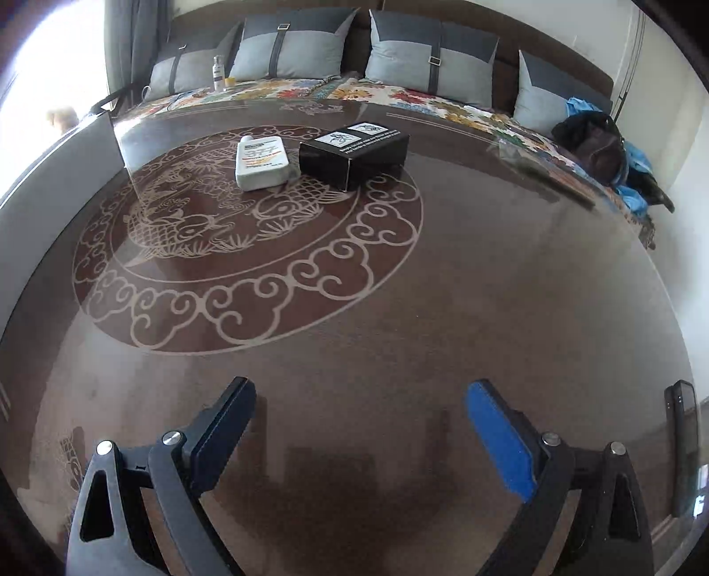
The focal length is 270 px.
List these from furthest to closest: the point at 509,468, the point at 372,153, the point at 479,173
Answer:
the point at 479,173 > the point at 372,153 > the point at 509,468

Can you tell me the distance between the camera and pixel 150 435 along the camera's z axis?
0.097 m

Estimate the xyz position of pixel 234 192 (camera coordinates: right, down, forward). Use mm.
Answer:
(-110, -99, 210)

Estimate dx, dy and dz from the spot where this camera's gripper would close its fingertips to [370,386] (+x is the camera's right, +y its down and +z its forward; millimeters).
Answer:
(5, 4, 0)

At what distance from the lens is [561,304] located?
0.174 meters

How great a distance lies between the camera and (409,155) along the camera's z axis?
0.914 ft

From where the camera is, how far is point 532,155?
349mm

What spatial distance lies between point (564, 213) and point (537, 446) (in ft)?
1.095

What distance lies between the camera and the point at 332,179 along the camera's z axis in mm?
215

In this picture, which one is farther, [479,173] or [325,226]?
[479,173]

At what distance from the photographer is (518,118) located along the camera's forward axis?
34.03 inches

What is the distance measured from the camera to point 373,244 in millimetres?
185

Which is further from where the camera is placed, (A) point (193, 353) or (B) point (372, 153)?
(B) point (372, 153)

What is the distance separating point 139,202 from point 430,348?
300 millimetres

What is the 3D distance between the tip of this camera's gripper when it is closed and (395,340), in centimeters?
3.0

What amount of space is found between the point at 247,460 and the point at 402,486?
0.233ft

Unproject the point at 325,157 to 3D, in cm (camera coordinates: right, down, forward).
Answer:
(-2.8, -12.2, 20.3)

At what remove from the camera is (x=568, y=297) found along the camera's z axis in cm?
18.0

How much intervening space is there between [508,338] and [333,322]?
0.108 metres

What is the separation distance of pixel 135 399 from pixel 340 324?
127 mm

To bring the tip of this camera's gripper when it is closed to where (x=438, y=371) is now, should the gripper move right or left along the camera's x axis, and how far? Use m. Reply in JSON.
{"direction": "right", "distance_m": 0.041}

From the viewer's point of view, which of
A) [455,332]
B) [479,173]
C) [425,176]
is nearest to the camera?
[455,332]

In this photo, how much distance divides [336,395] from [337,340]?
29 millimetres

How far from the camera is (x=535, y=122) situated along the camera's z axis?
2.662 ft

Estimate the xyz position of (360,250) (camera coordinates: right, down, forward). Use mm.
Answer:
(1, -36, 180)

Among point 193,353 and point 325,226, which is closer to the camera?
point 193,353

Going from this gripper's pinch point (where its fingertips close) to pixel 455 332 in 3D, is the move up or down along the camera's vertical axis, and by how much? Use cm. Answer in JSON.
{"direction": "up", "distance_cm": 2.0}
